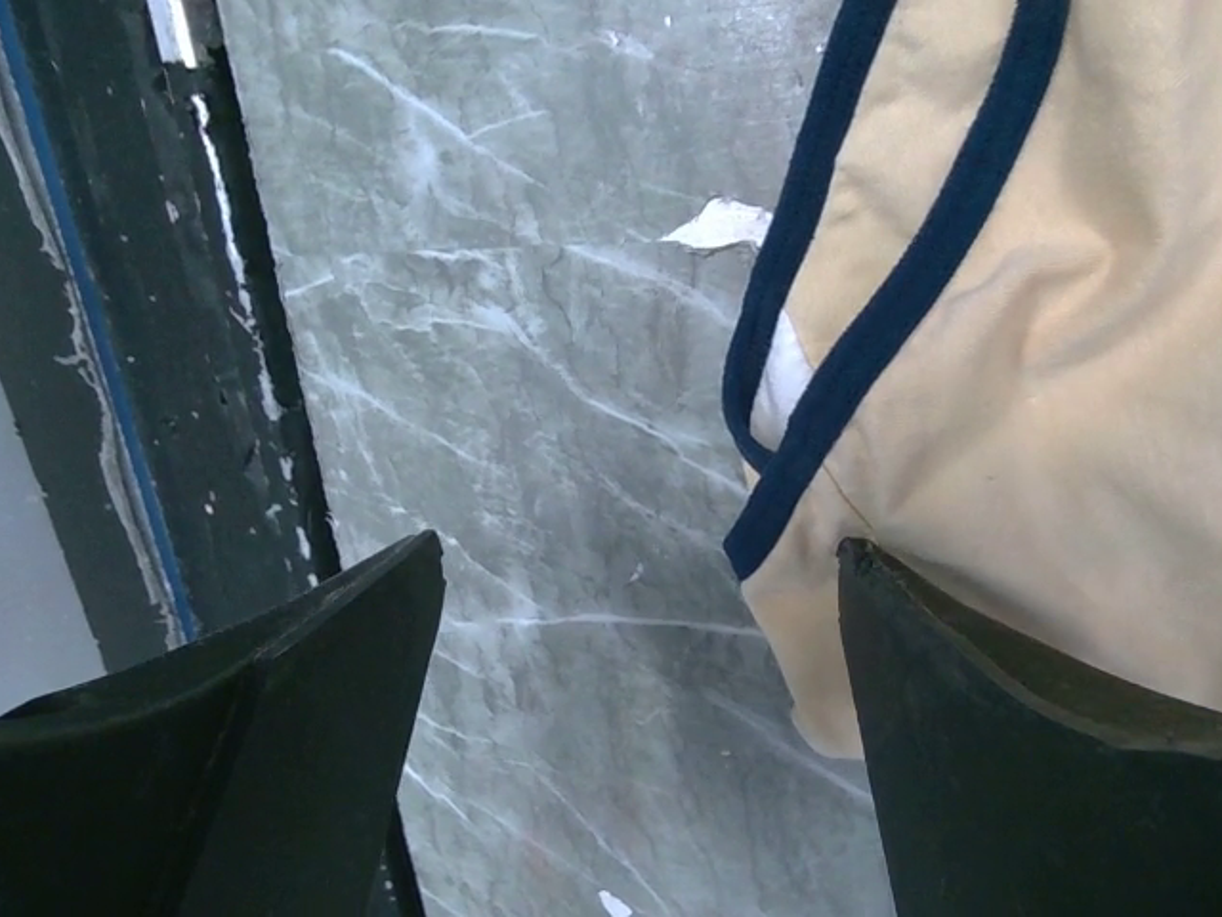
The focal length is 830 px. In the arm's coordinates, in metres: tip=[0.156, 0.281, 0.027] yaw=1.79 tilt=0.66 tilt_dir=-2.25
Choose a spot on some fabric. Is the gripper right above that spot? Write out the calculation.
Fabric: at (1108, 268)
Where the gripper would land: (684, 512)
Gap right in the picture ~ 0.068 m
Gap up in the picture ~ 0.053 m
Picture right, in the arm's axes = (cos(yaw), sin(yaw)) = (cos(1.79), sin(1.79)) = (-0.217, 0.976)
Picture up, in the arm's axes = (-sin(yaw), cos(yaw)) = (-0.976, -0.217)
Move = gap right * picture right + gap up * picture up = 0.068 * (-0.217, 0.976) + 0.053 * (-0.976, -0.217) = (-0.066, 0.055) m
Goal = tip + move = (0.156, 0.281) + (-0.066, 0.055) = (0.090, 0.336) m
Length of the move = sqrt((-0.066)**2 + 0.055**2) = 0.086 m
Lined up (within 0.02 m)? 0.086 >= 0.02, so no
